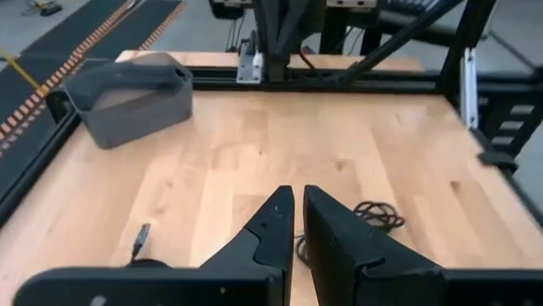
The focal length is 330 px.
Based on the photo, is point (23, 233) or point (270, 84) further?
point (270, 84)

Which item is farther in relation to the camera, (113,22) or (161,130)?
(113,22)

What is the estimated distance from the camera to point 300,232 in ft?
1.426

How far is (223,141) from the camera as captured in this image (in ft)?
1.866

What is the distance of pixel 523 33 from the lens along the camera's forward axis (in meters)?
3.087

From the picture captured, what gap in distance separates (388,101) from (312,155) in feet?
0.786

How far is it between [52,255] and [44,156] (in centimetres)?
18.1

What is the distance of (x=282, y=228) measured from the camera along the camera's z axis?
7.4 centimetres

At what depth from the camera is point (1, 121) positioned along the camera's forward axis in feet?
6.295

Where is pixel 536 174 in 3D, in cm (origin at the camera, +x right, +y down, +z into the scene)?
(139.5, 11.5, 173.0)

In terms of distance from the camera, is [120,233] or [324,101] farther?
[324,101]

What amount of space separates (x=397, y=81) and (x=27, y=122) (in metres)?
2.106

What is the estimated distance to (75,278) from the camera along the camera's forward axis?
0.114 ft

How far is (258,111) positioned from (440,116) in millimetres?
354

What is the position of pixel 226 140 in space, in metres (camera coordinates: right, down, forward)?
(-0.079, -0.022, 0.571)

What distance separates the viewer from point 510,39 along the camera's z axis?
300.3 centimetres

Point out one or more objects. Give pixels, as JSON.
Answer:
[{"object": "grey bin", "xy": [130, 97]}]

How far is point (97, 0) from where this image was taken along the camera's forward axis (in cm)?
350.8
